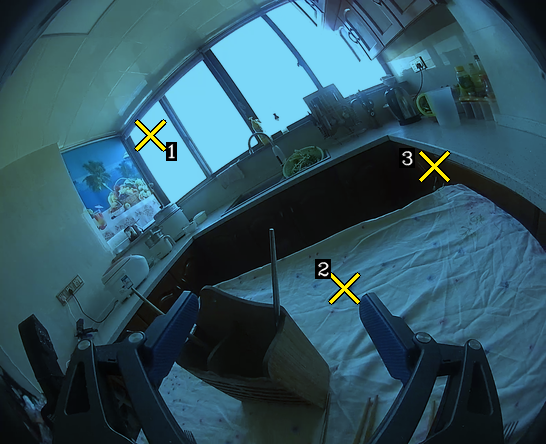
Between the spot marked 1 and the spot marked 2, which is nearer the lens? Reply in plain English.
The spot marked 2 is nearer.
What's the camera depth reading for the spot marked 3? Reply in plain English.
56.3 centimetres or so.
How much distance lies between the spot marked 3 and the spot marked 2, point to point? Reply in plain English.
approx 59.0 centimetres
